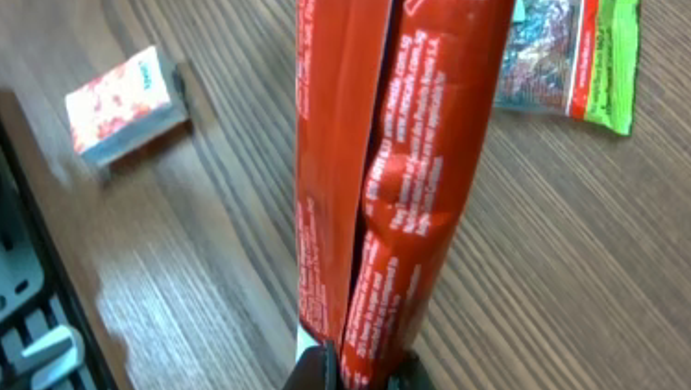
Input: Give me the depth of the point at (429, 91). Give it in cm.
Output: 6.5
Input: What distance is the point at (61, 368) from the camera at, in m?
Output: 0.362
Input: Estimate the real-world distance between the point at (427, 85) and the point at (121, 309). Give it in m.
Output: 0.362
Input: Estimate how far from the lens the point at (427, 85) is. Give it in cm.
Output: 6.4
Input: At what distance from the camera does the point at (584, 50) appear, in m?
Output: 0.310
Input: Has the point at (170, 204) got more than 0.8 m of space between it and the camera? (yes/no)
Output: No.
